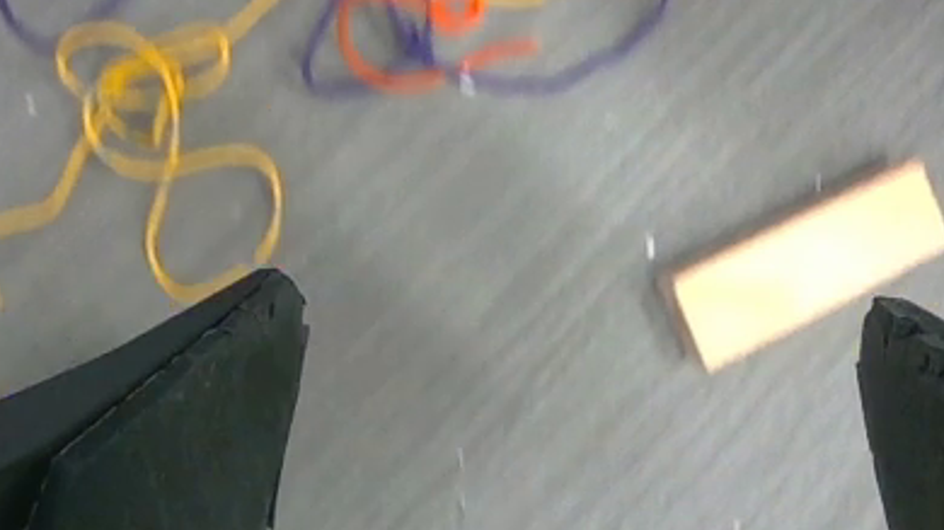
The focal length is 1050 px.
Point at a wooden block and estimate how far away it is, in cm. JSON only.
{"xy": [824, 257], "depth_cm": 26.5}
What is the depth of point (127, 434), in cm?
9.3
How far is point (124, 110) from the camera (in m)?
0.233
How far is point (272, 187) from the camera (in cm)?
24.2
